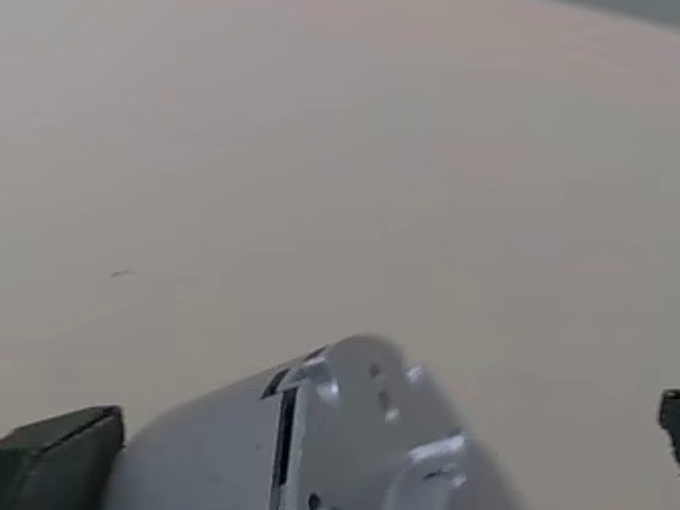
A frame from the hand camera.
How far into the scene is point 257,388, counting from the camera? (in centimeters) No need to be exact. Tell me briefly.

9 cm or so.

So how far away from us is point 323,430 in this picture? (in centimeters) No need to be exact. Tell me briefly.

Close to 8 cm.

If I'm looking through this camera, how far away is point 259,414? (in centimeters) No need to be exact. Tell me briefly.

That's 8 cm.

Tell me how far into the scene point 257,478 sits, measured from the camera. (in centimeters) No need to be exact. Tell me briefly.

About 8 cm.

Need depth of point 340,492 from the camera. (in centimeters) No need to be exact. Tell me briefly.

About 8 cm from the camera.

